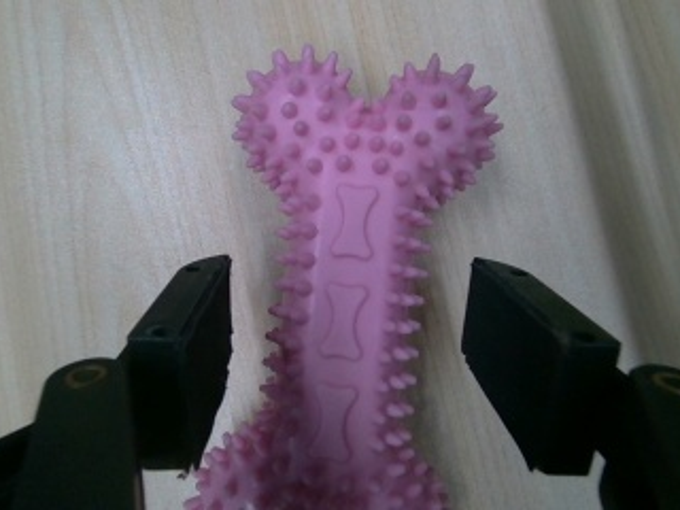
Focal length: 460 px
Q: If I'm looking through this camera, how far away is the pink spiky bone at (353, 277)? Roughly is fine.
A: 10 centimeters.
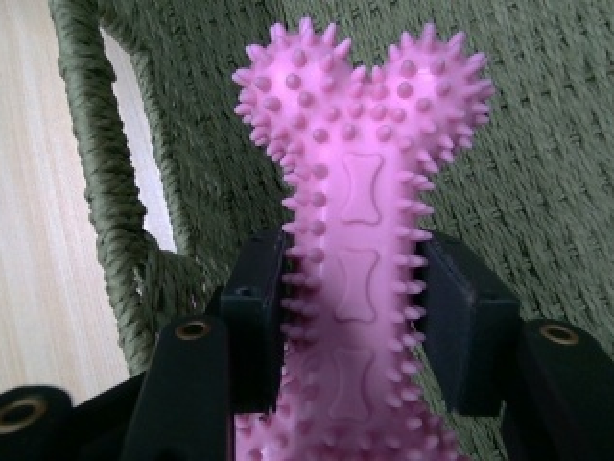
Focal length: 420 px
Q: If I'm looking through this camera, how far away is the toy at (361, 221)? Roughly is fine.
A: 8 centimeters.
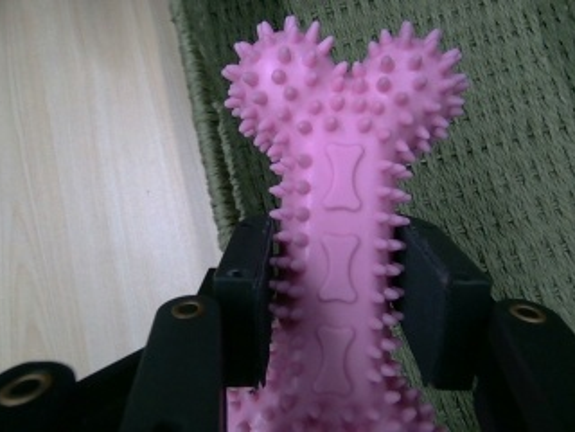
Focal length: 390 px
Q: If I'm looking through this camera, how far away is point (333, 296)? Roughly is fine.
A: 7 centimeters.
